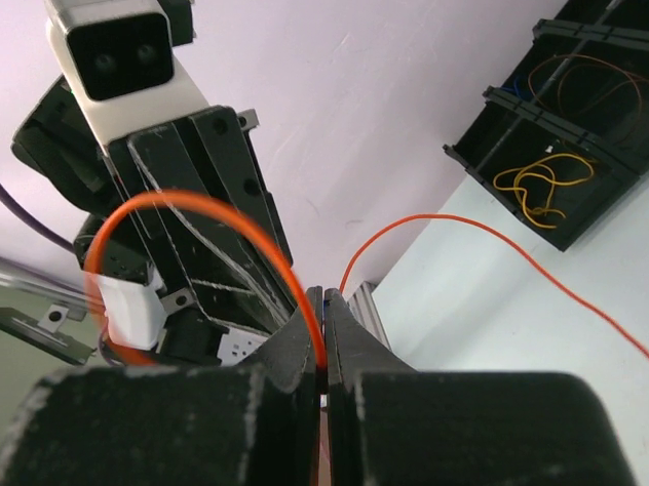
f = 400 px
camera to pixel (503,275) longer than camera to pixel (195,183)? (Y/N) Answer: Y
Need depth of pixel (575,69) from the camera. I need it in cm. Round it. Say it as you would aloud. Answer: Fifty-five centimetres
Which one is deeper in the image, pixel (69,332) or pixel (270,302)? Answer: Pixel (69,332)
How far is pixel (135,198) from me, looking through this camera, in cm? Round it. Say it as you would aloud. Answer: Nineteen centimetres
